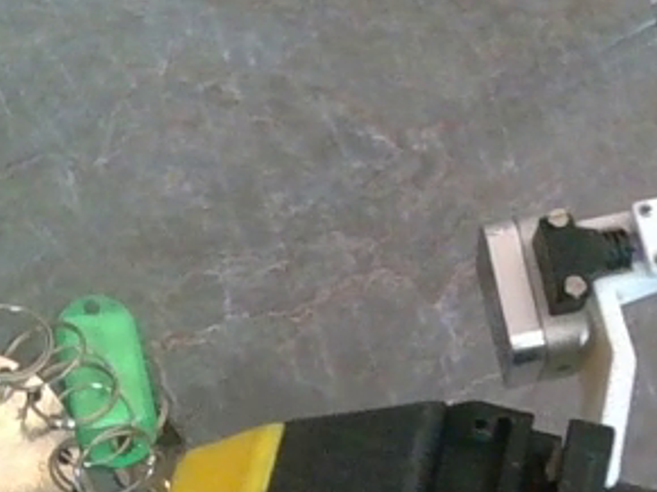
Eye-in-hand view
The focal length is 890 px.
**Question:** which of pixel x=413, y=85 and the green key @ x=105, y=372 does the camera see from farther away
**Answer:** pixel x=413, y=85

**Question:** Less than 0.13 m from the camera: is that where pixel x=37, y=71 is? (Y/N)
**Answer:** N

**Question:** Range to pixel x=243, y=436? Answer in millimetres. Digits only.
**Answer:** 202

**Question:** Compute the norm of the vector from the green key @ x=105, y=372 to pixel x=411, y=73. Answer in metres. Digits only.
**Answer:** 0.229

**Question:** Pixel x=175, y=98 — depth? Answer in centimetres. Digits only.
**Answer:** 31.8

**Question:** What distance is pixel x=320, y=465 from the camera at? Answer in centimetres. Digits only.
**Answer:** 19.3

